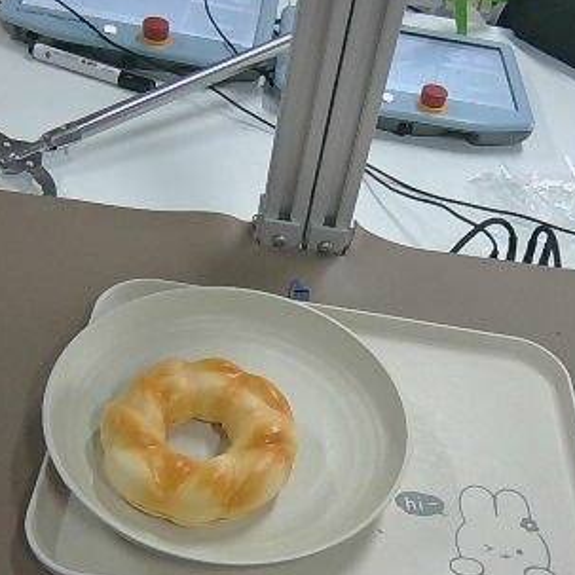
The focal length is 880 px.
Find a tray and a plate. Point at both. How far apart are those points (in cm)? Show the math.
Tray: pixel (488, 539), depth ≈ 48.7 cm
Plate: pixel (350, 414), depth ≈ 52.3 cm
Offset across the image ≈ 10.1 cm
Depth offset = 52.3 − 48.7 = 3.6 cm
Distance = √(offset across the image² + depth offset²) = √(10.1² + 3.6²) = 10.7 cm
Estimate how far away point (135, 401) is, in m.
0.47
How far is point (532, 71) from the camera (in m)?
1.17
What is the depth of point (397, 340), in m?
0.59
